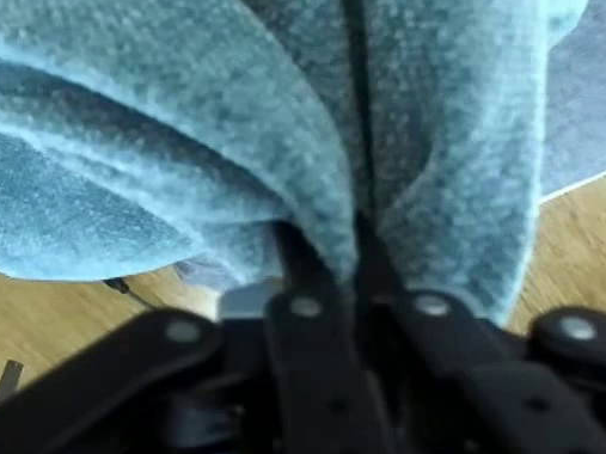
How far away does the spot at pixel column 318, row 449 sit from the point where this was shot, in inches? 3.7 inches
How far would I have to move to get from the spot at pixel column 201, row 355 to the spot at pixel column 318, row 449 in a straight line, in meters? 0.031 meters
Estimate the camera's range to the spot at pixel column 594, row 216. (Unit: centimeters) 136.0 centimeters
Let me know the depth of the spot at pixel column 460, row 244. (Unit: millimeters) 156 millimeters
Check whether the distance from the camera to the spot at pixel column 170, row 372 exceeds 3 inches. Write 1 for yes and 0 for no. 1
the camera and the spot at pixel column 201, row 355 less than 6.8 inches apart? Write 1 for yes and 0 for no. 1
